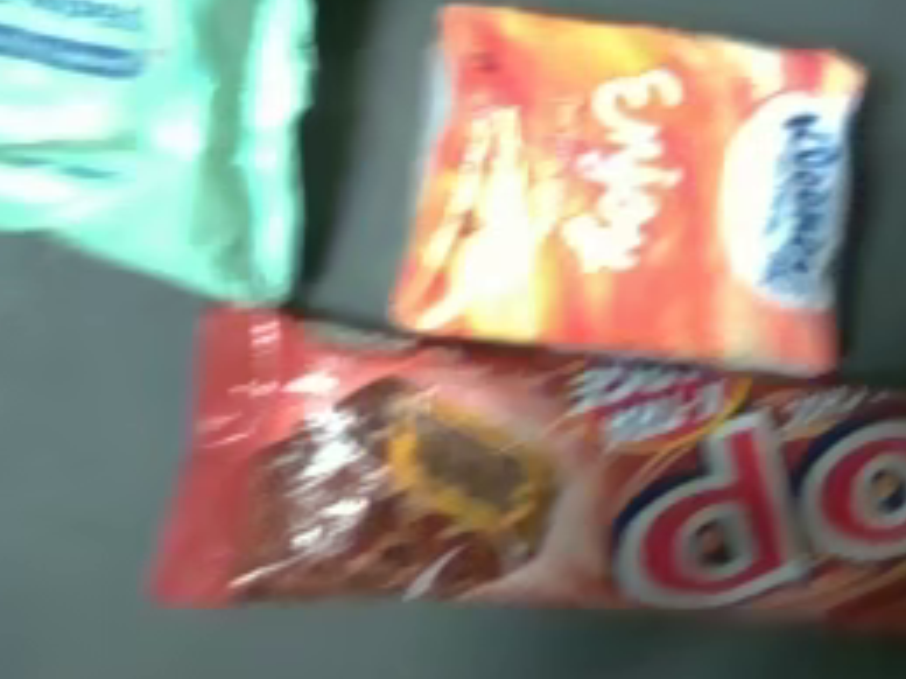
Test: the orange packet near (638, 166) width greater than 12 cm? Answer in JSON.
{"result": false}
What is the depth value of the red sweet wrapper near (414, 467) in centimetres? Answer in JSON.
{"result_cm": 19.1}
